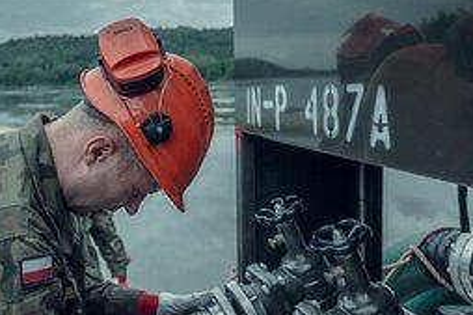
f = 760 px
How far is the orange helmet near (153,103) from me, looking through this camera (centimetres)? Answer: Roughly 128.7 centimetres from the viewpoint.
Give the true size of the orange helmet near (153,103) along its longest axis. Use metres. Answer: Looks like 0.340 metres.
